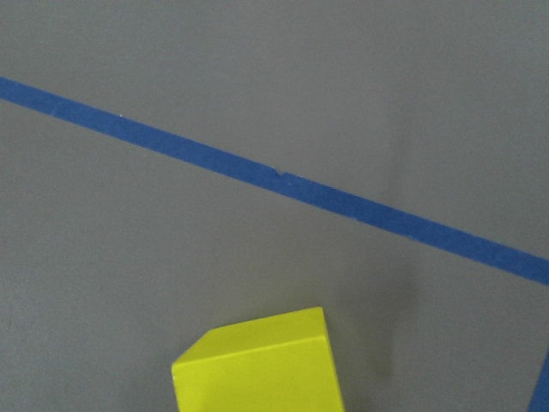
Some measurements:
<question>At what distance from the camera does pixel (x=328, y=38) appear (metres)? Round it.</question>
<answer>0.17 metres</answer>
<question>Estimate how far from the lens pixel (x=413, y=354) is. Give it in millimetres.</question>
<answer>160 millimetres</answer>
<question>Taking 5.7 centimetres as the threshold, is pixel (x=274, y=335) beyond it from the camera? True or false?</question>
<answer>true</answer>
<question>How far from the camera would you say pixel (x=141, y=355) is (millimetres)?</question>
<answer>172 millimetres</answer>
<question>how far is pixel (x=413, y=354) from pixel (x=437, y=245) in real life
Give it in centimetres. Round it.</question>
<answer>4 centimetres</answer>
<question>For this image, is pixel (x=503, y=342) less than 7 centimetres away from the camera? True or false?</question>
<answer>false</answer>
